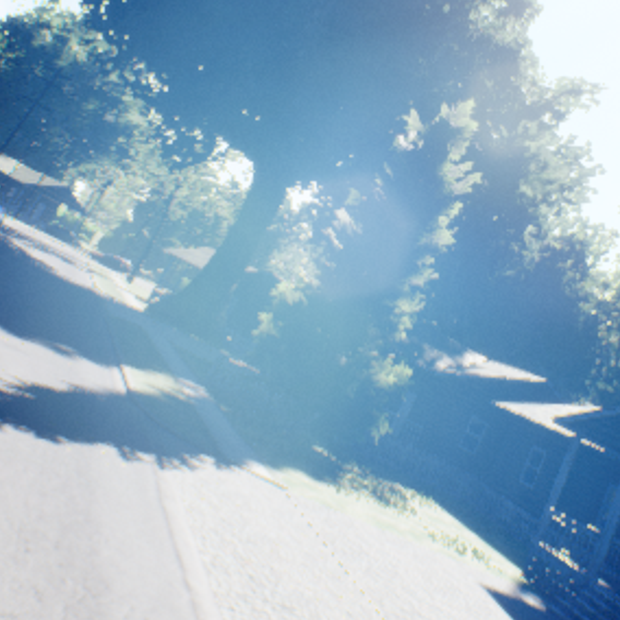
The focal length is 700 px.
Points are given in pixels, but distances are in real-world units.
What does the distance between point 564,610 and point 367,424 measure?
9062 millimetres

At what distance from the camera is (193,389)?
25.5 metres

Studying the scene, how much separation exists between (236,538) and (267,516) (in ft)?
7.46

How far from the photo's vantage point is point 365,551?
52.0 feet

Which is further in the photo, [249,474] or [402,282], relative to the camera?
[402,282]

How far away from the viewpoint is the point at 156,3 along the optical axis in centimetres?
4257

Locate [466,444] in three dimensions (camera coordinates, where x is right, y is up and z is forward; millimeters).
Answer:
(10287, -8273, 46304)

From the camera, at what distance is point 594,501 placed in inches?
1058

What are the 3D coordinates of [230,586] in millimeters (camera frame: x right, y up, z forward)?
(-884, -3436, 10406)

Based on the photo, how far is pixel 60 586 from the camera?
27.3ft

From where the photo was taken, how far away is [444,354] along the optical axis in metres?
36.2

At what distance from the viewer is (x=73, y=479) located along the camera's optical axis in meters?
11.6

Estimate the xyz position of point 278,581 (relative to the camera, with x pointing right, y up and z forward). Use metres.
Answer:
(-0.30, -3.72, 11.27)

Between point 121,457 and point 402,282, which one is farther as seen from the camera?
point 402,282

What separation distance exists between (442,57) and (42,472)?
4791 centimetres

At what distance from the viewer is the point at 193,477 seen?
14.8 m

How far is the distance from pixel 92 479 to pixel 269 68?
36.2 m

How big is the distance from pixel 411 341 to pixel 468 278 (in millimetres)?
22491

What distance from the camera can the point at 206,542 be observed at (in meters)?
11.6

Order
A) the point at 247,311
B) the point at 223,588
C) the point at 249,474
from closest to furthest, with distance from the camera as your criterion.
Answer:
1. the point at 223,588
2. the point at 249,474
3. the point at 247,311

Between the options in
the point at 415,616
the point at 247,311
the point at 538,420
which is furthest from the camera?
the point at 247,311

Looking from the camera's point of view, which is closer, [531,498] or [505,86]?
[531,498]

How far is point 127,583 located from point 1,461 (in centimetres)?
302
